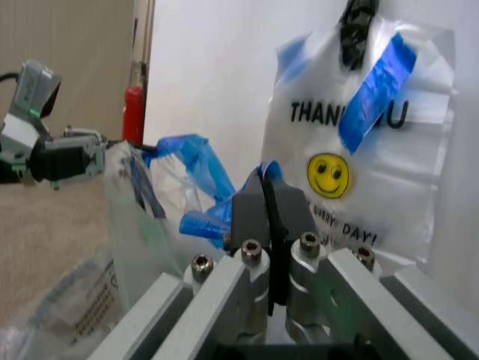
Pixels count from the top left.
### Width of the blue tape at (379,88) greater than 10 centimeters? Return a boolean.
False

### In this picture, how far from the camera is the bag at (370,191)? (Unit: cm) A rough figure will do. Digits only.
36

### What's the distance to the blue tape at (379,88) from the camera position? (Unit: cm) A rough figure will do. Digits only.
34

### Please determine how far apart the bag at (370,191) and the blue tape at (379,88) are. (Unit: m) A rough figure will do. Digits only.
0.11

